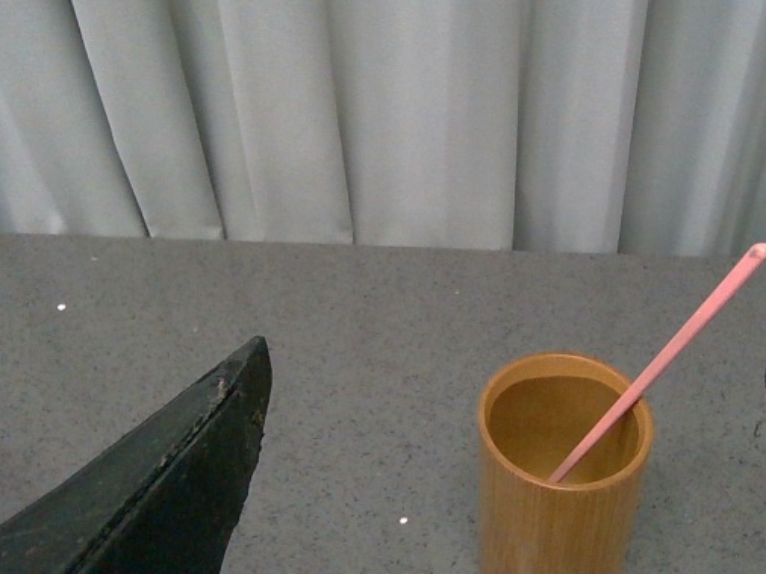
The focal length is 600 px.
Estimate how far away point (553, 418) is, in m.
0.336
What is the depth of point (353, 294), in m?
0.572
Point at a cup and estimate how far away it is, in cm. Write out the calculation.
Pixel: (569, 527)
Opposite edges: (482, 463), (645, 463)
Size in pixels = 645 - 482 = 163 px
Real size ≈ 7.4 cm
Distance = focal length × real size / size in pixels = 600 × 7.4 / 163 = 27.2 cm
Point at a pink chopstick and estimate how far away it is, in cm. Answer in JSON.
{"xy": [754, 256], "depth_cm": 24.9}
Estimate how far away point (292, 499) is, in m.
0.389
